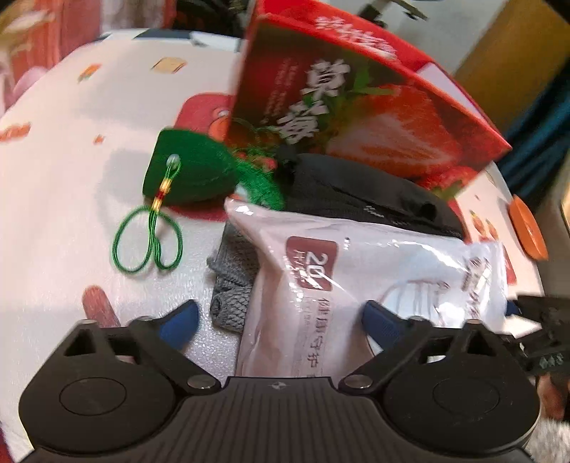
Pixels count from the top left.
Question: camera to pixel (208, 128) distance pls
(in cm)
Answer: 24.2

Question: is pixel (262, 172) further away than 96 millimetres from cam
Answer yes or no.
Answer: Yes

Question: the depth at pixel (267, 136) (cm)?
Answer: 22.2

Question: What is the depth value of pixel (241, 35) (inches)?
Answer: 27.6

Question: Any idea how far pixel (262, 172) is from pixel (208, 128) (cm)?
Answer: 7.8

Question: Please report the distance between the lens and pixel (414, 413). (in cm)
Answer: 4.5

